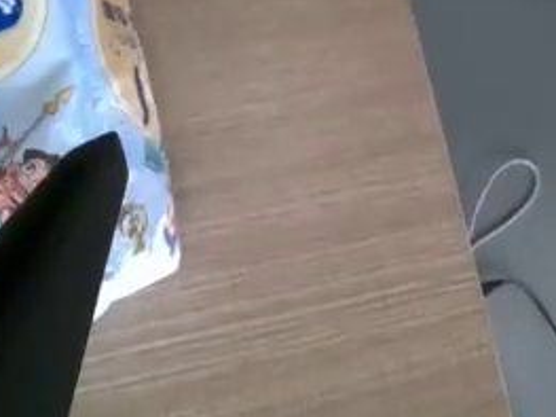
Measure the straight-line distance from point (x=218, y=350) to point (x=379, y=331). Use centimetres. About 8 cm, straight-line.
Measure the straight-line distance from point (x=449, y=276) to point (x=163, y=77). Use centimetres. About 17 cm, straight-line.
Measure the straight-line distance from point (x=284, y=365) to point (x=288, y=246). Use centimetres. About 6 cm, straight-line.
